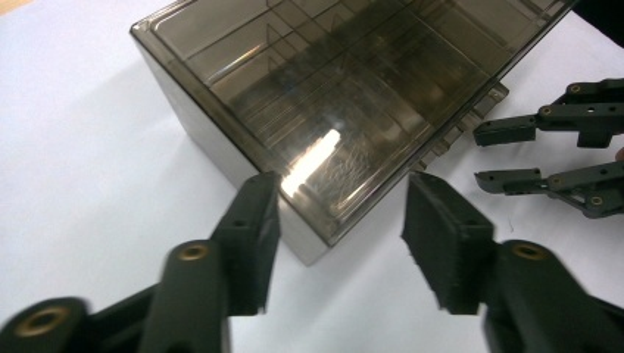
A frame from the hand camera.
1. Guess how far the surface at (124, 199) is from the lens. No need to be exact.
roughly 22 cm
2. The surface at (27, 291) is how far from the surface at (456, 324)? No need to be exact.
roughly 27 cm
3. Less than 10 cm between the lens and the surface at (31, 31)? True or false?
false
